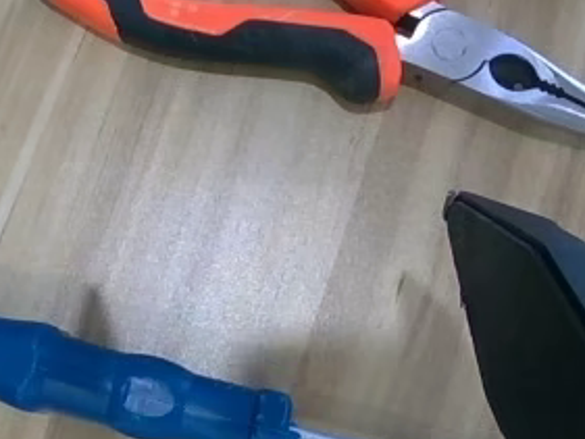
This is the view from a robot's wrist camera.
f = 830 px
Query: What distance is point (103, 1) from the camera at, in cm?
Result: I'd estimate 20.3 centimetres.
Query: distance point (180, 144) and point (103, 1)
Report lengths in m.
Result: My estimate is 0.041 metres.
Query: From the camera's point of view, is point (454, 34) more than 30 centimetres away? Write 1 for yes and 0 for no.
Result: 0
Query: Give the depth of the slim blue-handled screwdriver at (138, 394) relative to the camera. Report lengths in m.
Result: 0.190 metres from the camera.
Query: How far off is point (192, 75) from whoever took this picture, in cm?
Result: About 21.4 centimetres from the camera.
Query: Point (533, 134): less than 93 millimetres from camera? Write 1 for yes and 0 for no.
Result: 0
